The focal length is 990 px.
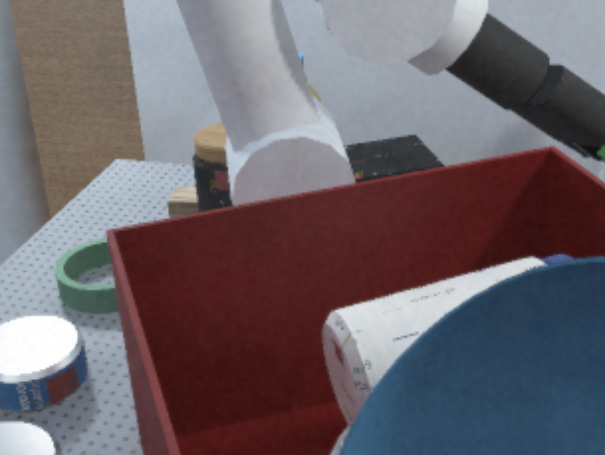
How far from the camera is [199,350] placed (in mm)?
660

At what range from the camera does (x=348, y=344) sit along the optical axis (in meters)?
0.533

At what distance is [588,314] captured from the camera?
1.544 feet

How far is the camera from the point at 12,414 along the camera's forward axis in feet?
2.358

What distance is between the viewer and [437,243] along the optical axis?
67.9 centimetres

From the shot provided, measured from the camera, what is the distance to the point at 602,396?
0.458 meters

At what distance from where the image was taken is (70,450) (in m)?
0.682

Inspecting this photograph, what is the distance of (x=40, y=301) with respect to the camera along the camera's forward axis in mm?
857
